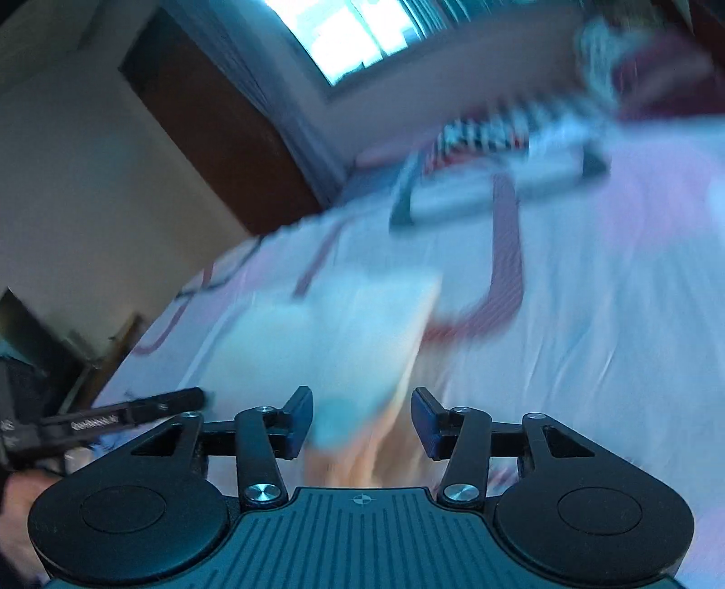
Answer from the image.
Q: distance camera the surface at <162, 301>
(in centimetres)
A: about 210.6 centimetres
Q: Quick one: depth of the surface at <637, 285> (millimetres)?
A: about 125 millimetres
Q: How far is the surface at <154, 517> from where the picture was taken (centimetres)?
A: about 4.2 centimetres
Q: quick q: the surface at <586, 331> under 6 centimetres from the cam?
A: no
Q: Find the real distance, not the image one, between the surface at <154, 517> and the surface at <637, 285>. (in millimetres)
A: about 198 millimetres
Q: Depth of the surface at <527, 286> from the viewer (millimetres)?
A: about 172 millimetres
